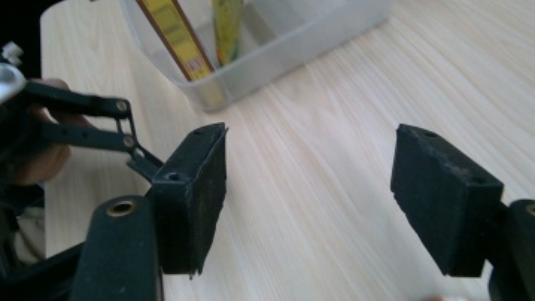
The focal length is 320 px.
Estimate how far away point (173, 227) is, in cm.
6.9
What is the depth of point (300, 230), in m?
0.227
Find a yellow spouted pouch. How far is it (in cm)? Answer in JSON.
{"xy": [224, 0], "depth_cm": 23.4}
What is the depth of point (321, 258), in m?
0.214
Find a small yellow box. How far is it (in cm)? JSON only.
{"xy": [167, 17], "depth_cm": 22.1}
